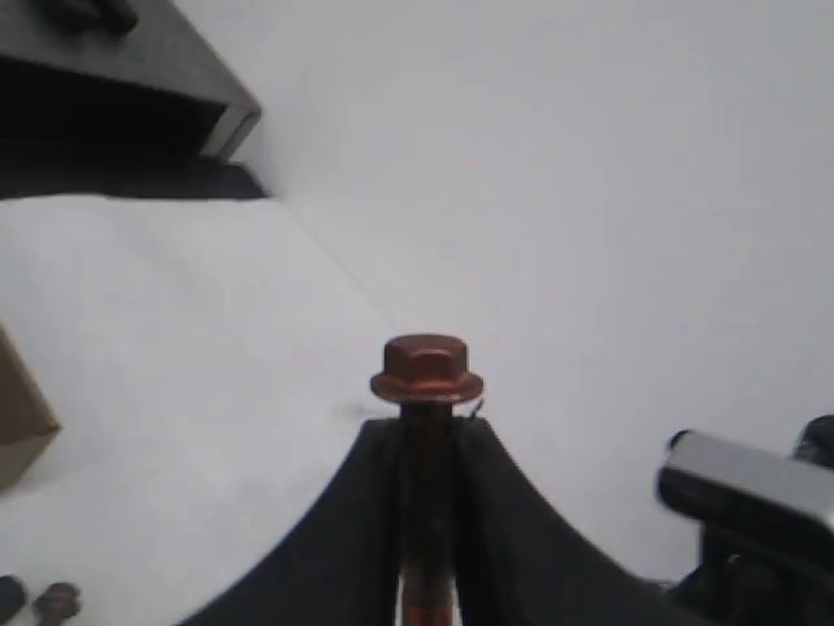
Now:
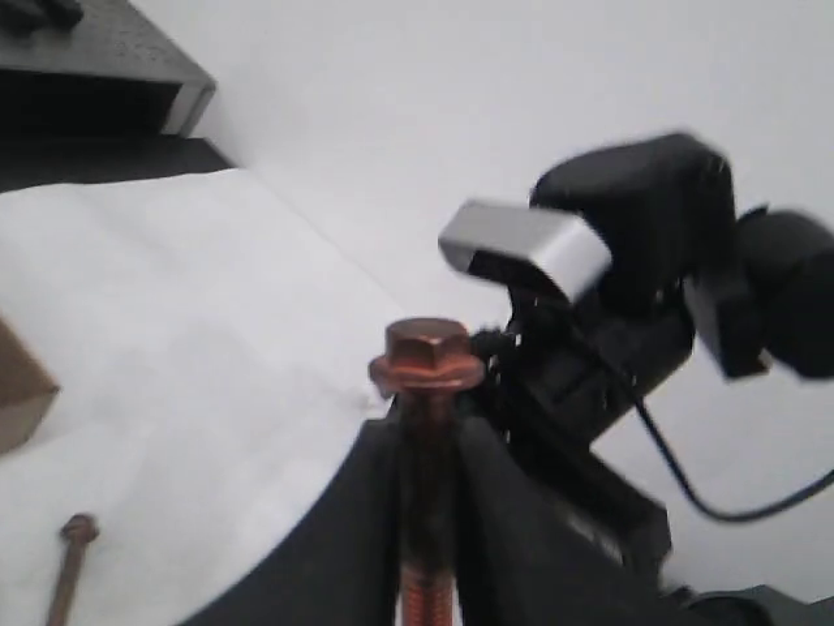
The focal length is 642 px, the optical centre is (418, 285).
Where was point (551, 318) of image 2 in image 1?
moved
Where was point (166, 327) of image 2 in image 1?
[181, 363]
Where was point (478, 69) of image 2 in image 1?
[544, 125]
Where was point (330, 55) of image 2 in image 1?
[386, 94]
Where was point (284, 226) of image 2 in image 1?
[313, 263]
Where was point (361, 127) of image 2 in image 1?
[410, 170]
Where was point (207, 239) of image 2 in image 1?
[234, 269]
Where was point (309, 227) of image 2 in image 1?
[339, 268]
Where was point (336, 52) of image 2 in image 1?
[393, 92]
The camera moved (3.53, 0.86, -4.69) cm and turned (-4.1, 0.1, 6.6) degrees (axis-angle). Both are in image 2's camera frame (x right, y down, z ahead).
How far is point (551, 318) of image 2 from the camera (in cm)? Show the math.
Same point in image 1: it moved, so can't triangulate
Depth: about 27.4 cm
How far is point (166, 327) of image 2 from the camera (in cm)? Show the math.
Same point in image 1: (181, 363)
Lens distortion: small
Corrected for the turn = (181, 363) rotated by (4.1, -0.1, -6.6) degrees = (189, 343)
Shift in x = 189 - 166 = 23 px
Pixels from centre = 189 - 418 = -229 px
Depth = (focal length * move right - pixels from centre * move ahead) / shift = (642 * 3.53 - (-229) * (-4.69)) / 23 = (2266.26 - 1074.01) / 23 = 1192.25 / 23 = 51.8 cm
